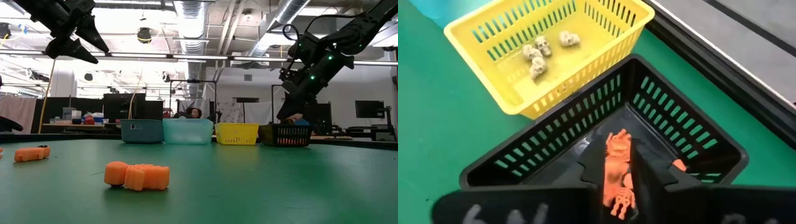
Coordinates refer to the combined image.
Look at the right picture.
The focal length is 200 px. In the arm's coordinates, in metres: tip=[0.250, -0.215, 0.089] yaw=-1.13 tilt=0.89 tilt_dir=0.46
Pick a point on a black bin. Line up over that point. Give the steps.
Black bin: pixel (659, 109)
Spot straight below the gripper: (612, 173)
Error right in the image: about 0.042 m
Error up in the image: about 0.054 m
Image right, in the arm's axes = (cos(yaw), sin(yaw)) = (cos(-1.13), sin(-1.13)) = (0.427, -0.904)
Image up, in the arm's axes = (-sin(yaw), cos(yaw)) = (0.904, 0.427)
Move = error right * image right + error up * image up = 0.042 * (0.427, -0.904) + 0.054 * (0.904, 0.427) = (0.067, -0.015) m
New position = tip + move = (0.250, -0.215) + (0.067, -0.015) = (0.317, -0.230) m
Distance to move = sqrt(0.067^2 + (-0.015)^2) = 0.069 m
Lined up before moving (within 0.02 m)? 0.069 >= 0.02, so no
